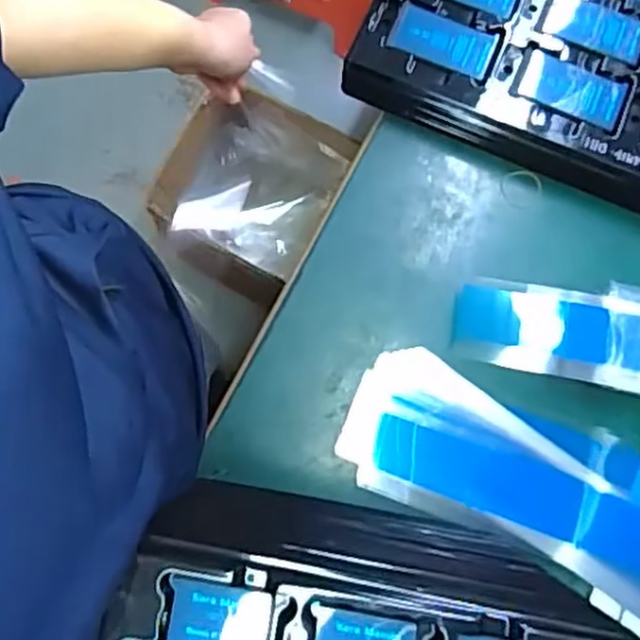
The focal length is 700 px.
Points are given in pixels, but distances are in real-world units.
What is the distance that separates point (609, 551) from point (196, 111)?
73.2 centimetres

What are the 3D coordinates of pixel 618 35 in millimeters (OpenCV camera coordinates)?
(244, -234, 547)

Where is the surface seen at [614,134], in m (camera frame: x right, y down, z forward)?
(0.230, -0.148, 0.538)

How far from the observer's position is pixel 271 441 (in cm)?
55.9

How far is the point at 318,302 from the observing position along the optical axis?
0.570 meters

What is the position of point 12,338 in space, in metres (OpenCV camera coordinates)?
(-0.094, 0.004, 0.214)

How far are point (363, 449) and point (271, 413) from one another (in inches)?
2.92

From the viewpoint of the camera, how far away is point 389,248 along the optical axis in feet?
1.906

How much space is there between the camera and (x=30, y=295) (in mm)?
230

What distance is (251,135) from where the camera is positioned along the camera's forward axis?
1127 millimetres

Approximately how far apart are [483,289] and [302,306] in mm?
146

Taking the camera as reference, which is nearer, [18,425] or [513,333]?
[18,425]

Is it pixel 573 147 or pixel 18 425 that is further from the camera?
pixel 573 147

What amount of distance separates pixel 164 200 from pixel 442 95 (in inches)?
20.28

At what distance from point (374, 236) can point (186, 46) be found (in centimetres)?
21.7

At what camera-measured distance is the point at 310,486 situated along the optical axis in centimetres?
55.5

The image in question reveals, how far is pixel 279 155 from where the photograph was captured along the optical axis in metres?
1.170

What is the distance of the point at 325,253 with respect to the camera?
0.577 m

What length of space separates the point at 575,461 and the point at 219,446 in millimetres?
268

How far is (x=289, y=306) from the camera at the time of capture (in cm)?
56.8
